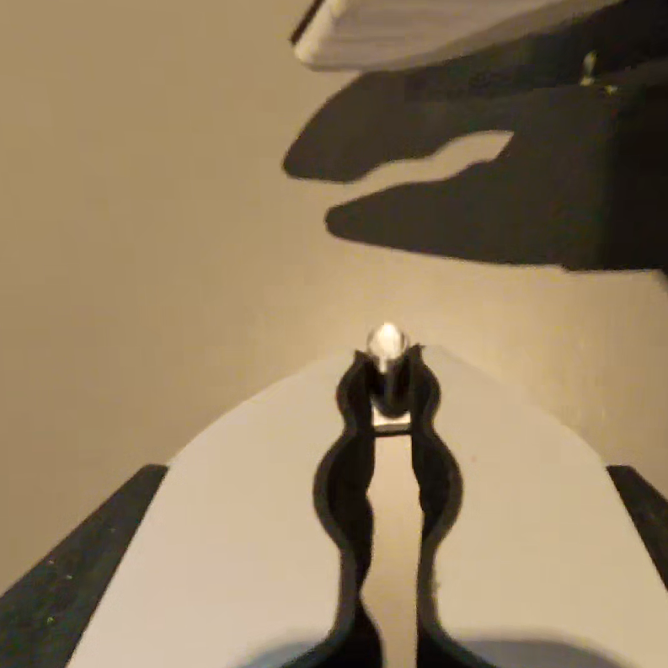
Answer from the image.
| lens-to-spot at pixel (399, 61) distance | 5 in |
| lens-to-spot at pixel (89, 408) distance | 6 in |
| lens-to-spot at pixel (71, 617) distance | 3 in |
